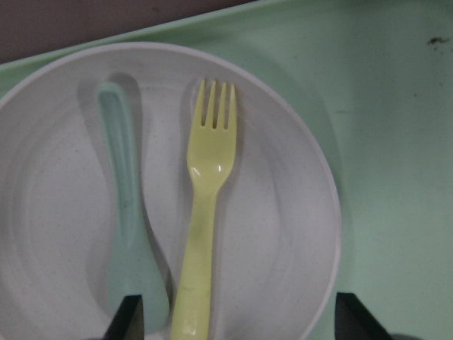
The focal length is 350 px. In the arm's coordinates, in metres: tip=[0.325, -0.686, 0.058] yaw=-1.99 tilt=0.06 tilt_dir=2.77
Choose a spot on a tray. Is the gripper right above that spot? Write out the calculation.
Tray: pixel (362, 66)
Going straight down, the gripper lands at: (232, 265)
Offset right in the image ≈ 0.072 m
Offset up in the image ≈ 0.111 m
Image right, in the arm's axes = (cos(yaw), sin(yaw)) = (cos(-1.99), sin(-1.99)) = (-0.407, -0.913)
Image up, in the arm's axes = (-sin(yaw), cos(yaw)) = (0.913, -0.407)
Move = offset right × image right + offset up × image up = 0.072 × (-0.407, -0.913) + 0.111 × (0.913, -0.407) = (0.072, -0.111) m
New position = tip + move = (0.325, -0.686) + (0.072, -0.111) = (0.397, -0.797) m
Distance to move = √(0.072² + (-0.111)²) = 0.132 m
Lined up (within 0.02 m)? 0.132 ≥ 0.02, so no
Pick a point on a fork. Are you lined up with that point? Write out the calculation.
Fork: pixel (210, 159)
Going straight down, the gripper lands at: (232, 265)
Offset right in the image ≈ -0.010 m
Offset up in the image ≈ 0.064 m
Image right, in the arm's axes = (cos(yaw), sin(yaw)) = (cos(-1.99), sin(-1.99)) = (-0.407, -0.913)
Image up, in the arm's axes = (-sin(yaw), cos(yaw)) = (0.913, -0.407)
Move = offset right × image right + offset up × image up = -0.010 × (-0.407, -0.913) + 0.064 × (0.913, -0.407) = (0.063, -0.017) m
New position = tip + move = (0.325, -0.686) + (0.063, -0.017) = (0.388, -0.703) m
Distance to move = √(0.063² + (-0.017)²) = 0.065 m
Lined up (within 0.02 m)? 0.065 ≥ 0.02, so no
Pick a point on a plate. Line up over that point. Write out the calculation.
Plate: pixel (41, 214)
Going straight down, the gripper lands at: (232, 265)
Offset right in the image ≈ -0.105 m
Offset up in the image ≈ 0.035 m
Image right, in the arm's axes = (cos(yaw), sin(yaw)) = (cos(-1.99), sin(-1.99)) = (-0.407, -0.913)
Image up, in the arm's axes = (-sin(yaw), cos(yaw)) = (0.913, -0.407)
Move = offset right × image right + offset up × image up = -0.105 × (-0.407, -0.913) + 0.035 × (0.913, -0.407) = (0.075, 0.082) m
New position = tip + move = (0.325, -0.686) + (0.075, 0.082) = (0.400, -0.604) m
Distance to move = √(0.075² + 0.082²) = 0.111 m
Lined up before moving (within 0.02 m)? 0.111 ≥ 0.02, so no
